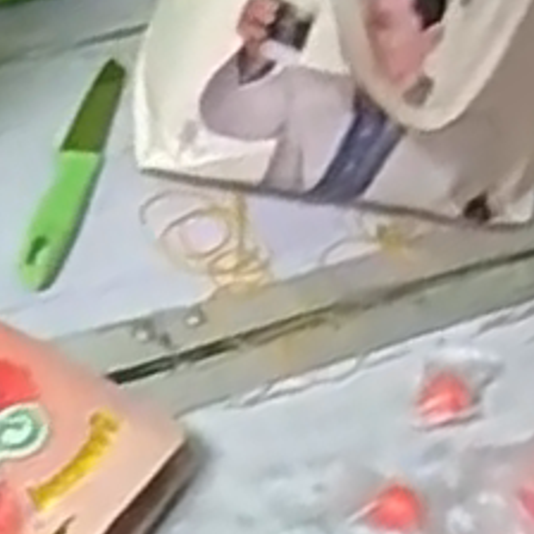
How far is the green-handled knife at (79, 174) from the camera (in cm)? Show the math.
Opposite edges: (119, 62), (30, 289)
Real span across the view ≈ 13.4 cm
Span in the image = sqrt((119 - 30)^2 + (289 - 62)^2) = 244 px
Focal length ≈ 1450 px
Depth = focal length * real span / span in the image = 1450 * 13.4 / 244 = 79.6 cm
